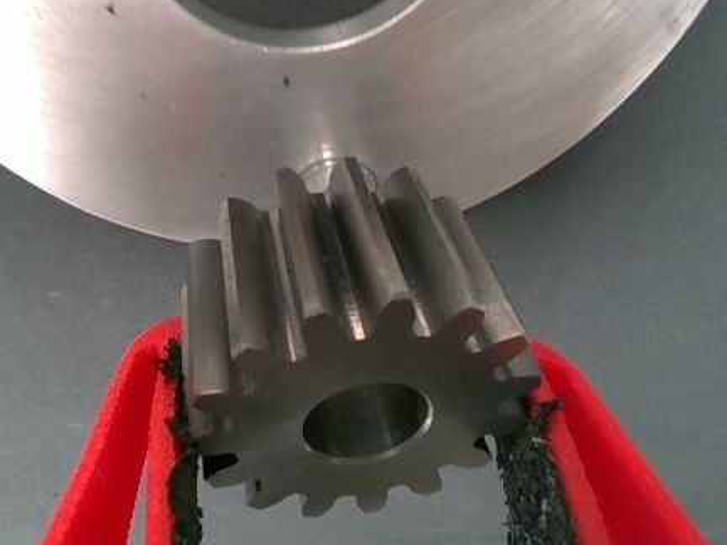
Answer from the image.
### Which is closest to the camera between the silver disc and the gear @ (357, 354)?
The gear.

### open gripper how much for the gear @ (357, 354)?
0.036 meters.

